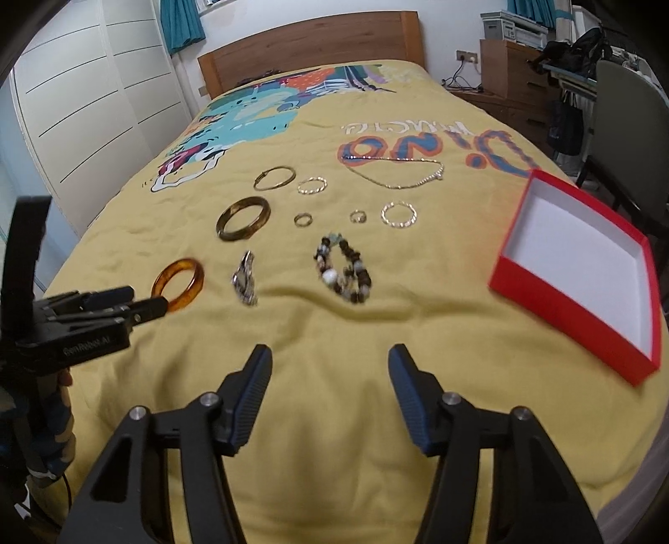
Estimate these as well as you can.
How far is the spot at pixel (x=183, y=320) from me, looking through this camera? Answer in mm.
224 millimeters
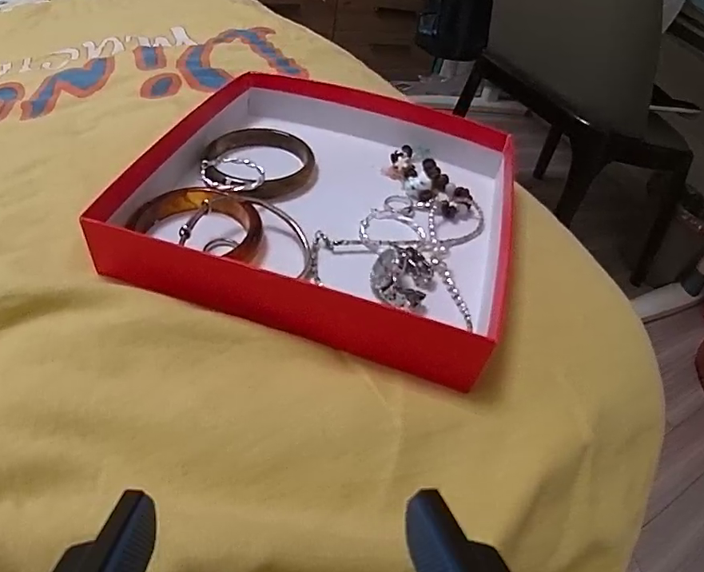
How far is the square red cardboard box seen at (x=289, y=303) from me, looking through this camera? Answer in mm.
206 millimeters
